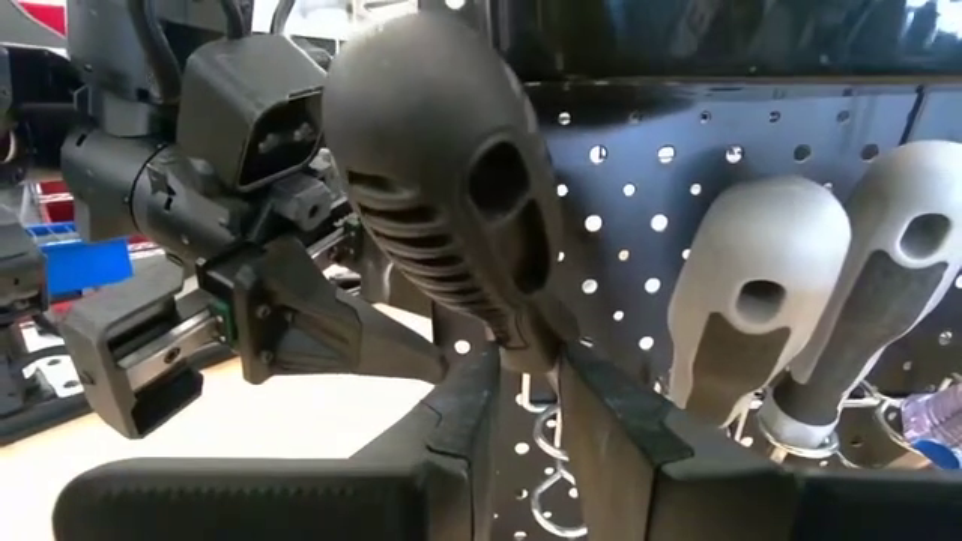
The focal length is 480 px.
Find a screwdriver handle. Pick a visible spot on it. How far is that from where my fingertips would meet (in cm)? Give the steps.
Where the fingertips would meet: pixel (529, 355), depth ~ 10.9 cm
Screwdriver handle: pixel (762, 265), depth ~ 8.8 cm
Ahead = object depth - fingertip depth = 8.8 - 10.9 = -2.1 cm
Right of the fingertips ~ 4.1 cm
Down from the fingertips ~ -2.0 cm
Total distance = sqrt(ahead**2 + right**2 + down**2) = sqrt((-2.1)**2 + 4.1**2 + (-2.0)**2) = 5.0 cm
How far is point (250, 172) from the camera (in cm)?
18.6
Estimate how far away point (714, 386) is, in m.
0.111
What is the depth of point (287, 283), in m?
0.182
